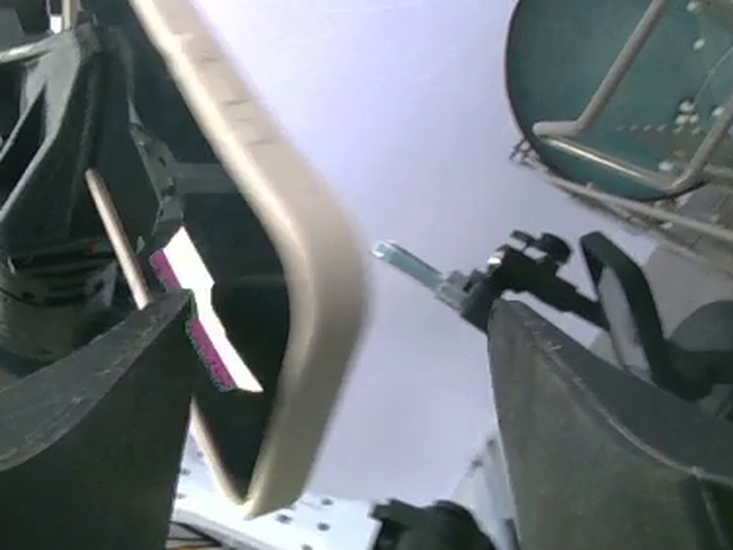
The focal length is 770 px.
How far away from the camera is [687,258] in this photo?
2.160 feet

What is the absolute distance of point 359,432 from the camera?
0.868 meters

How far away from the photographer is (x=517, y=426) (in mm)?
129

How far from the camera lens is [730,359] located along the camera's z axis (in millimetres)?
392

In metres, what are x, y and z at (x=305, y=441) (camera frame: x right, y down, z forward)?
(-0.011, 0.029, 0.137)

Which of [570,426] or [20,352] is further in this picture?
[20,352]

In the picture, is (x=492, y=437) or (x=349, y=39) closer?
(x=349, y=39)

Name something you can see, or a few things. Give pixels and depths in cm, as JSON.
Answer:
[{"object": "phone", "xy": [236, 147], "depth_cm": 12.2}]

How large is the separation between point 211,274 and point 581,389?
2.93 inches

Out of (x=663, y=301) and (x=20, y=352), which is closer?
(x=20, y=352)

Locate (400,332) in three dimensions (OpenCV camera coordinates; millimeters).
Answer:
(36, 61, 826)

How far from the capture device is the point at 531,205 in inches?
30.38

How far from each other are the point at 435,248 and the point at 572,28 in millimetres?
282

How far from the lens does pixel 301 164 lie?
0.122 m

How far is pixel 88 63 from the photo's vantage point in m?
0.185

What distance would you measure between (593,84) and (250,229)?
20.53 inches

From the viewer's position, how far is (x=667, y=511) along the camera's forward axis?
69mm

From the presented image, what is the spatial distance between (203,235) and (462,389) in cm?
73.0
